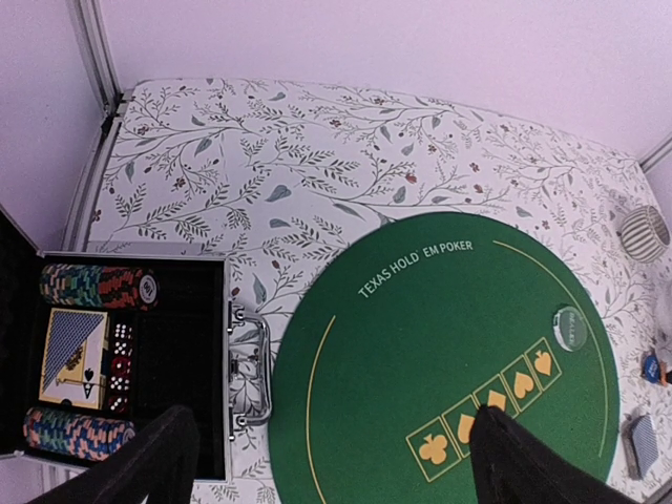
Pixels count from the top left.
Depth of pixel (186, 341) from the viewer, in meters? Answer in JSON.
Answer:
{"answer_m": 0.305}
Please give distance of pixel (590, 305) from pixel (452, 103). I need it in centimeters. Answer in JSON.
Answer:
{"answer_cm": 39.3}
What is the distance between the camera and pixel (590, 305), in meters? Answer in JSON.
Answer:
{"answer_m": 0.431}
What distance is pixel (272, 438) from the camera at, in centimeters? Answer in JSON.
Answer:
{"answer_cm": 28.9}
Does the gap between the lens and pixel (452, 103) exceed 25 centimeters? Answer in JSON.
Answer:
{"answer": true}
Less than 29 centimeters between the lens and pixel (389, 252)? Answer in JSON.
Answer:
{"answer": false}
